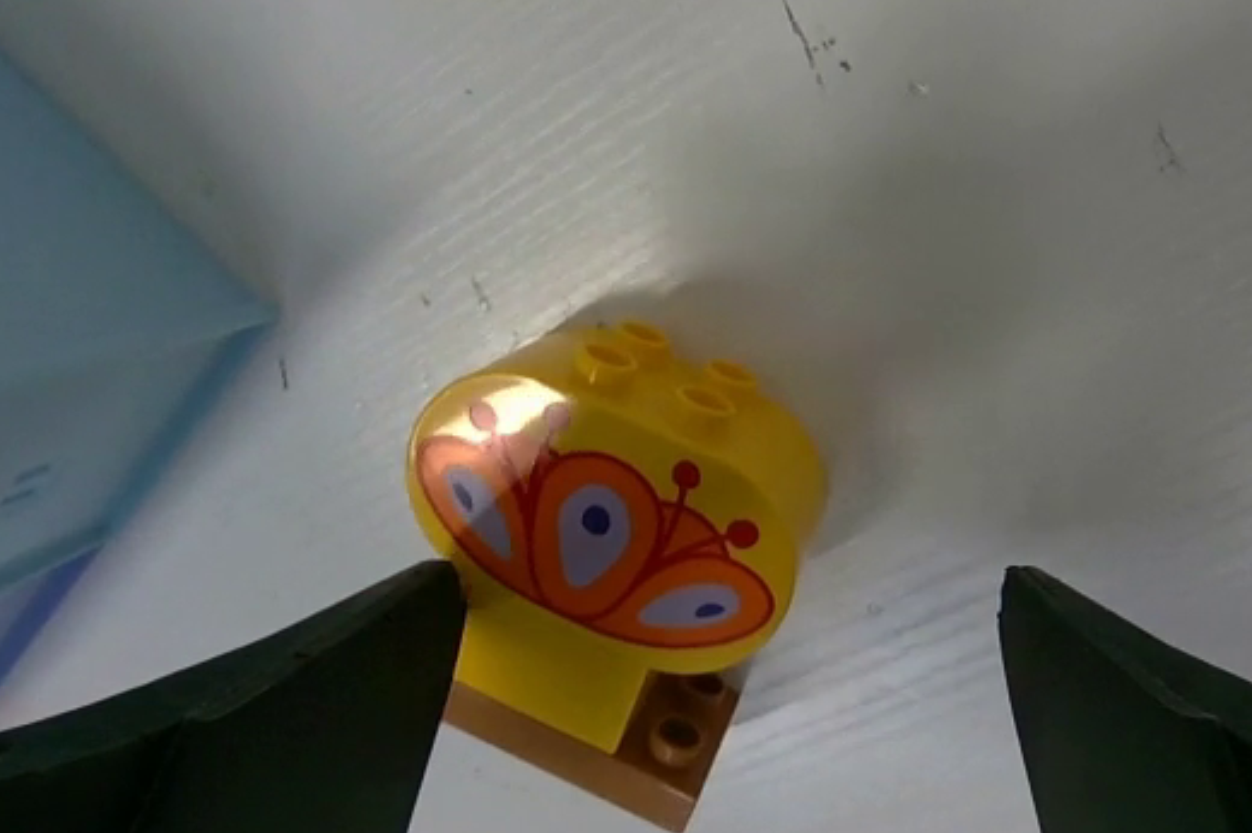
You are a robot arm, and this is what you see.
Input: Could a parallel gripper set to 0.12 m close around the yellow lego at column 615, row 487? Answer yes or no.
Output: yes
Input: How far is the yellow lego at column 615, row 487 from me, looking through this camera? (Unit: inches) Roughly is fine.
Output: Relative to the camera, the yellow lego at column 615, row 487 sits at a depth of 5 in.
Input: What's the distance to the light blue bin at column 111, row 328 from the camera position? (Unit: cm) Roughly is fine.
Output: The light blue bin at column 111, row 328 lies at roughly 15 cm from the camera.
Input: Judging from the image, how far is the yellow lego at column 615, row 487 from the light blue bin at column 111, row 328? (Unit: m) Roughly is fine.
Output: Measured in 3D, the distance from the yellow lego at column 615, row 487 to the light blue bin at column 111, row 328 is 0.09 m.
